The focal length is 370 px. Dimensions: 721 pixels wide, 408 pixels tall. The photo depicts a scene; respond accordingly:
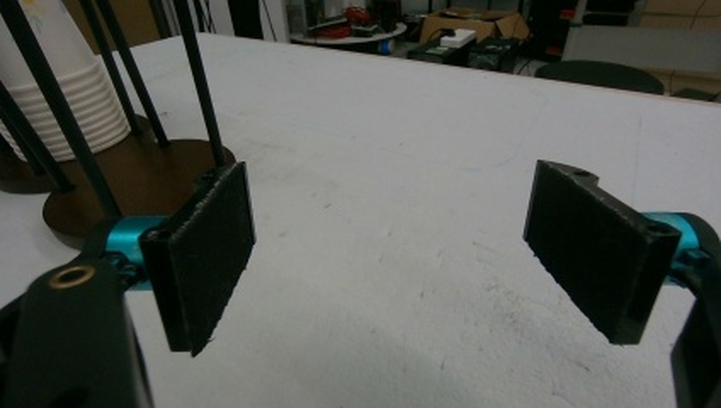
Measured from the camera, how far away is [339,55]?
47.3cm

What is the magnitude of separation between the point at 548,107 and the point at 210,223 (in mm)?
315

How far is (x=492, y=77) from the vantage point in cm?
38.1

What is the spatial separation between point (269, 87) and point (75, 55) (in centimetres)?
17.6

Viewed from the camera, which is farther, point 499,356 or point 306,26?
point 306,26

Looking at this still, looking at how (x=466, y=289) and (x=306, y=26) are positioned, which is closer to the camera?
(x=466, y=289)

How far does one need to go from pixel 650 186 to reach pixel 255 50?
485 mm

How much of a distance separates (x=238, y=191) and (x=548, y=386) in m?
0.121

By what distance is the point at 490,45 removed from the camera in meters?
1.564

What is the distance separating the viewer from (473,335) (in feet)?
0.470

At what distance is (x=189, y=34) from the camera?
0.185 m

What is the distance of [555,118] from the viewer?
297mm

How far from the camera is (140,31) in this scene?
1749mm

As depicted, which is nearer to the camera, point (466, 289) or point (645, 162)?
point (466, 289)

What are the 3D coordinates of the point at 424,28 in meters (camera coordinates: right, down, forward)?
(0.383, -1.051, 2.203)

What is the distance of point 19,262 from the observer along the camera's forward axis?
0.612 ft

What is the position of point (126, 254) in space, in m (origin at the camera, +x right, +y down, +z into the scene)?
(-0.049, 0.011, 0.077)
